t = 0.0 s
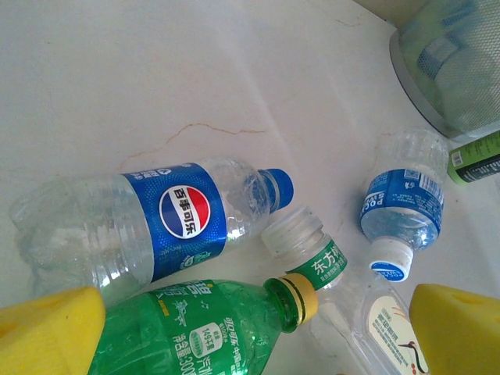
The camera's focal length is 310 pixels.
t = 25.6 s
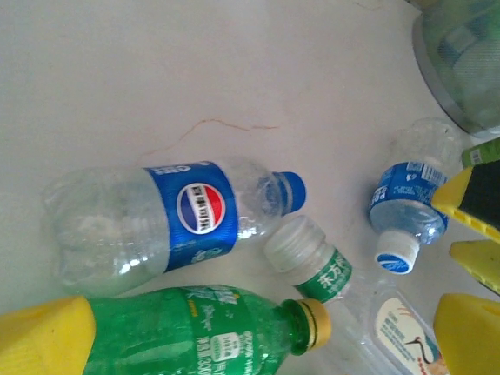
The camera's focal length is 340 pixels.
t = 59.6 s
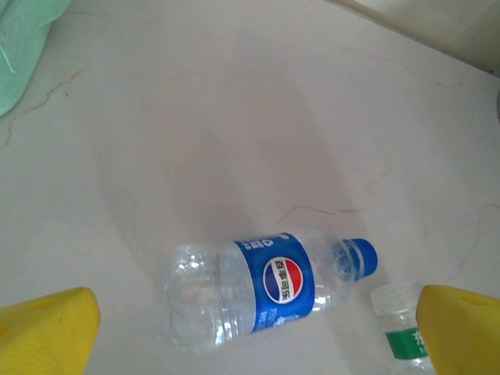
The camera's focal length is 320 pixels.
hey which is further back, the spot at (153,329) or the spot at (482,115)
the spot at (482,115)
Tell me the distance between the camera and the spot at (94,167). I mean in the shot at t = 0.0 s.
roughly 189 mm
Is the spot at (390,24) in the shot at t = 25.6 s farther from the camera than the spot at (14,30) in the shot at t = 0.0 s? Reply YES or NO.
YES
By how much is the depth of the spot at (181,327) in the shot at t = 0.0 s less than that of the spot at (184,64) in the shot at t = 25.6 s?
136 mm
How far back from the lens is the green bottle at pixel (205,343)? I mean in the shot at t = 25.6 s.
roughly 151 mm
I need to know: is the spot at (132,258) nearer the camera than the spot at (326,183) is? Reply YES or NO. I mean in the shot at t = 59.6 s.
YES
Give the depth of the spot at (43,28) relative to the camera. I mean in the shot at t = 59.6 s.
roughly 236 mm
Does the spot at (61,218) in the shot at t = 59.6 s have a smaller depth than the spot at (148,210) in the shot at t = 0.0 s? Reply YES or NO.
NO
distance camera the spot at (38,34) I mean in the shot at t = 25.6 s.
roughly 214 mm
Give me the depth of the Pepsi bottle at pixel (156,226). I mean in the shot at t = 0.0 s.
roughly 140 mm
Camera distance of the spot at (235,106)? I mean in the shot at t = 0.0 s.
roughly 264 mm
